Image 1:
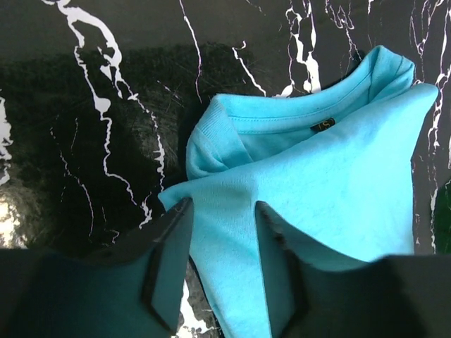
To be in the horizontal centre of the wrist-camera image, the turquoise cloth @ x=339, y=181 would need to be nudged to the left.
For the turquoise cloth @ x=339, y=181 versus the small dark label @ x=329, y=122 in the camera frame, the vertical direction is down.
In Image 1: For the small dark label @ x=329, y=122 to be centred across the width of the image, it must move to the left.
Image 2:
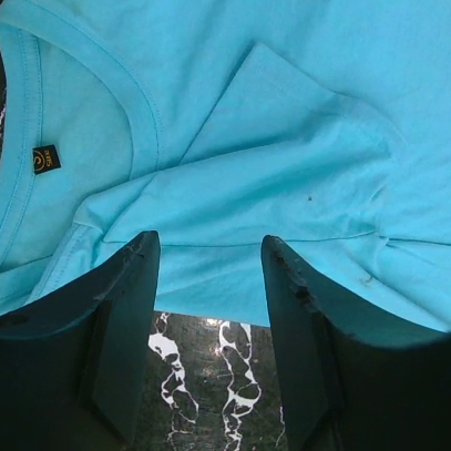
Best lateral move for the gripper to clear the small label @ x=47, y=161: right.
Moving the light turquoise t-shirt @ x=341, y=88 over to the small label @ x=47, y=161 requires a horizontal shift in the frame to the left.
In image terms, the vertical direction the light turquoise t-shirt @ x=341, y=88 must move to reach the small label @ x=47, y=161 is down.
